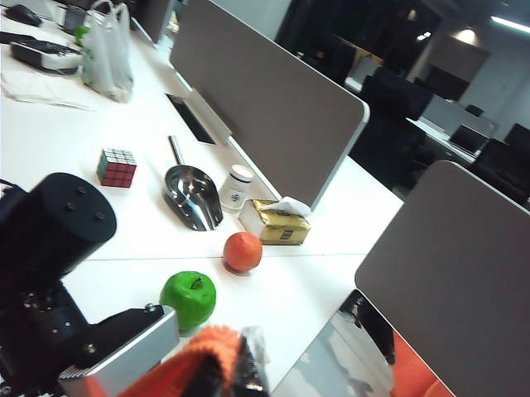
Q1. Sweeping a sheet leftward across the whole view, which ends up covered first: the puzzle cube at (x=117, y=168) or the orange fruit at (x=242, y=251)?
A1. the orange fruit

Q2. If you sort the orange fruit at (x=242, y=251) and the puzzle cube at (x=117, y=168) by negative x ascending, which is at index 0, the orange fruit at (x=242, y=251) or the puzzle cube at (x=117, y=168)?
A2. the orange fruit

